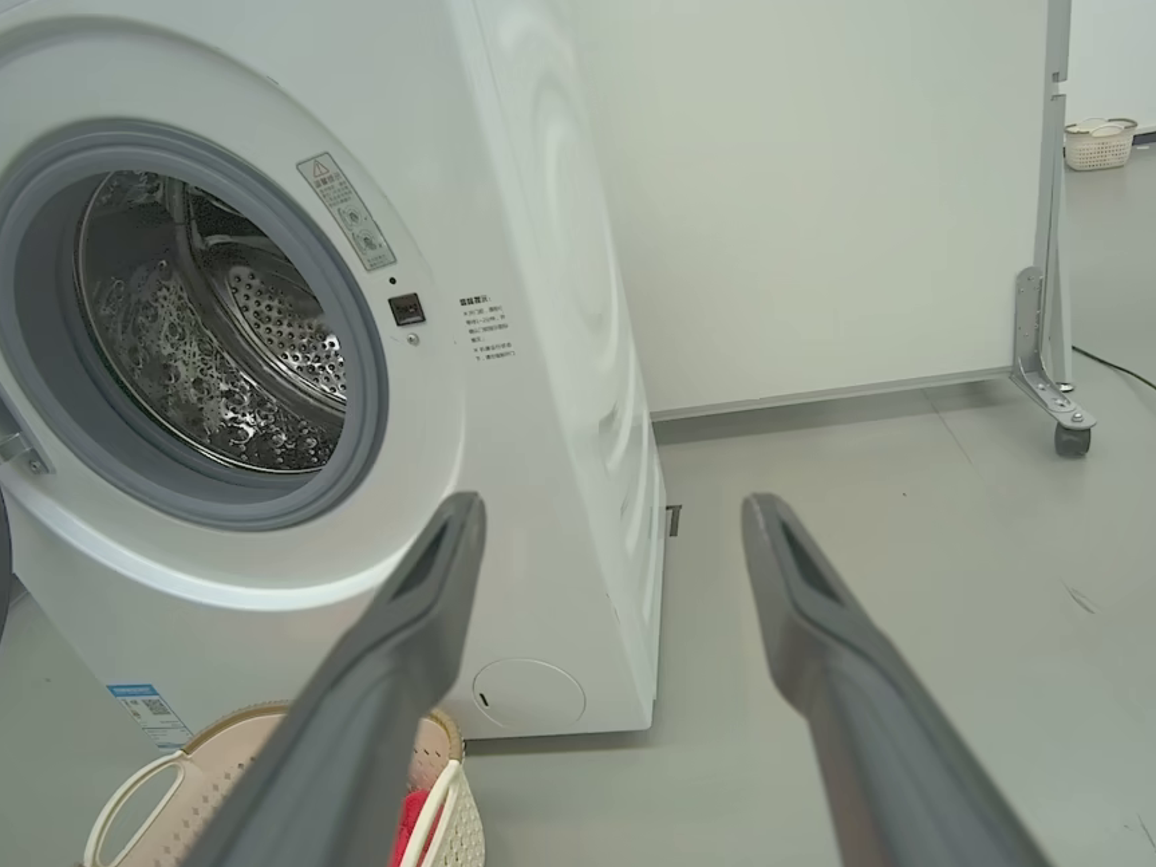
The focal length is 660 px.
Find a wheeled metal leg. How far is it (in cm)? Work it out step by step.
Location: (1032, 377)
Edge pixels: (1015, 292), (1073, 456)
Size in pixels = √((1073 − 1015)² + (456 − 292)²) = 174 px
Physical size ≈ 27.2 cm
Distance from the camera = focal length × physical size / size in pixels = 660 × 27.2 / 174 = 103.2 cm
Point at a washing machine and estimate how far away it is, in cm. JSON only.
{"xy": [138, 367], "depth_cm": 65.0}
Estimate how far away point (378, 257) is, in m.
0.467
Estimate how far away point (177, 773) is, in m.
0.616
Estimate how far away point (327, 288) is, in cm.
47.7
